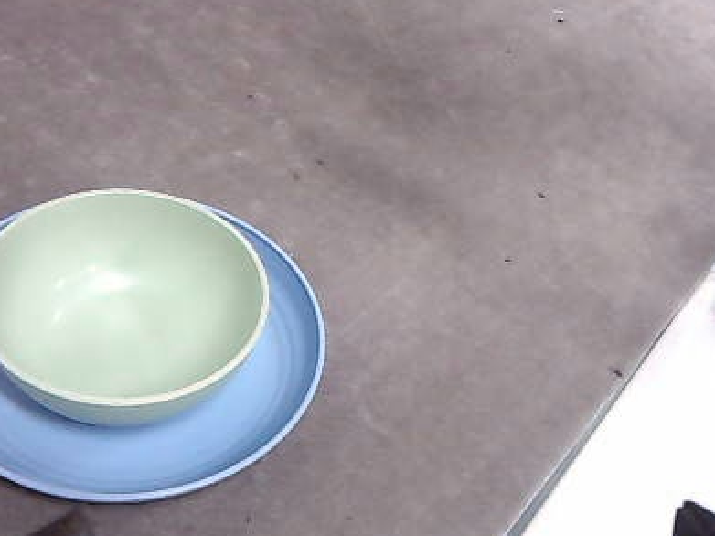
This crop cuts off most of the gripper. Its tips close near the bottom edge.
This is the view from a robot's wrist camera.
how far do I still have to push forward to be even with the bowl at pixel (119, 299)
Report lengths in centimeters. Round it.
33

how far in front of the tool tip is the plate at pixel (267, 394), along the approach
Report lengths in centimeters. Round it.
30

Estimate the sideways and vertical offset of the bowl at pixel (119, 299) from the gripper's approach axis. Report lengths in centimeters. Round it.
15 left; 7 down

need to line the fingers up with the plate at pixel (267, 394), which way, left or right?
left

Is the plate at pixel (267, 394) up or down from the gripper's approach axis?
down

